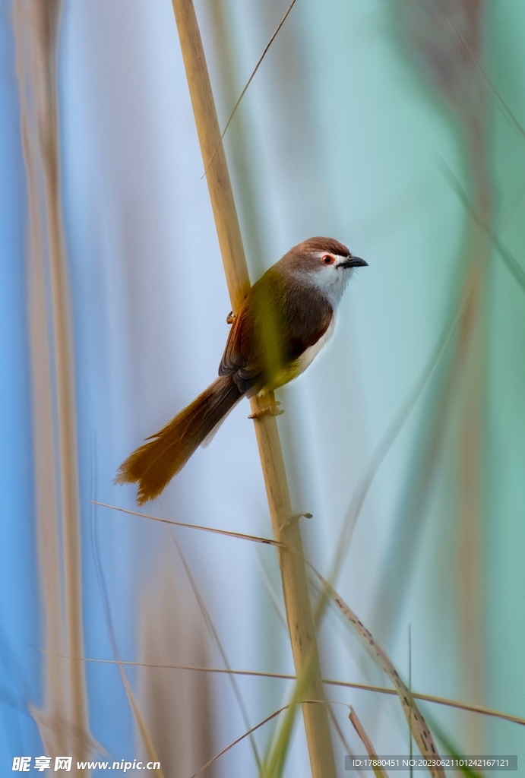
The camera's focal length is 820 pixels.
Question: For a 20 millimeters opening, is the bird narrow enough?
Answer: nope

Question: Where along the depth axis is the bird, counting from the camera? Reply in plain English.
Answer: Estimated at 383 millimeters.

